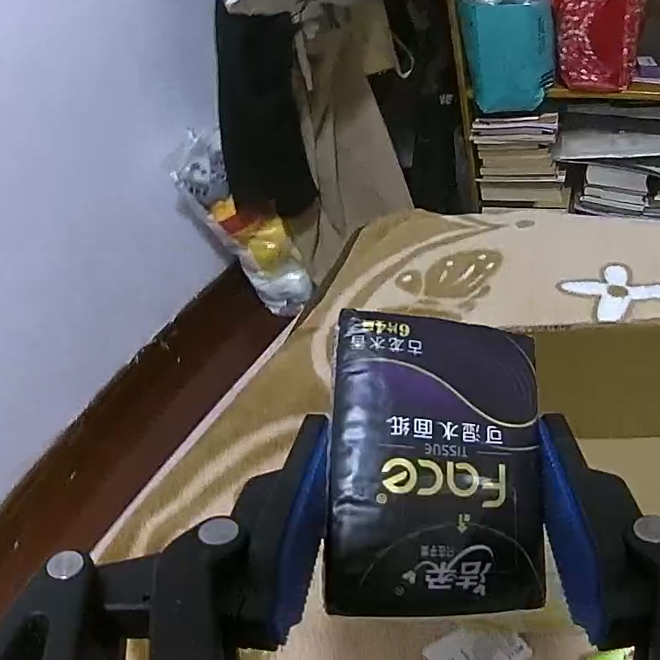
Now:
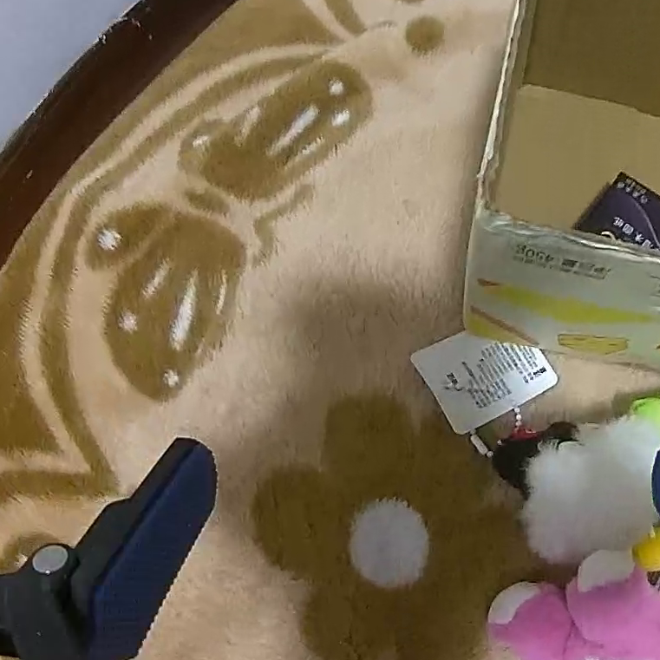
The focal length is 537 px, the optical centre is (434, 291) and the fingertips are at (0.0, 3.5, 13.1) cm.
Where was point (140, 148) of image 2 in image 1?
[199, 497]
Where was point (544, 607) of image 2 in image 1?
out of view
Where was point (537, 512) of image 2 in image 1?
out of view
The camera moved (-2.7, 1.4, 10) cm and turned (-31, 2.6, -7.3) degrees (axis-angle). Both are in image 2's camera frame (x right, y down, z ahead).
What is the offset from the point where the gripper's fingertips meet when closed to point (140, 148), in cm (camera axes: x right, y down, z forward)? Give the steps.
In image 1: (199, 497)
Lens distortion: too large to triangulate
Depth by eye ≈ 28.7 cm
Right of the camera ≈ -18.2 cm
Down from the camera ≈ -8.8 cm
From the fingertips = (right, down, depth) − fingertips = (-18.2, -8.8, 28.7) − (0.0, 3.5, 13.1) = (-18.2, -12.3, 15.6) cm
If I closed now, would that point be between the fingertips? no
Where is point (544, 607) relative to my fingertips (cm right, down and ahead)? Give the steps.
In image 1: out of view, so can't triangulate
Depth by eye ≈ 16.1 cm
Right of the camera ≈ 3.8 cm
Down from the camera ≈ 11.0 cm
From the fingertips = (right, down, depth) − fingertips = (3.8, 11.0, 16.1) − (0.0, 3.5, 13.1) = (3.8, 7.5, 3.0) cm
If I closed now, would that point be between the fingertips? no
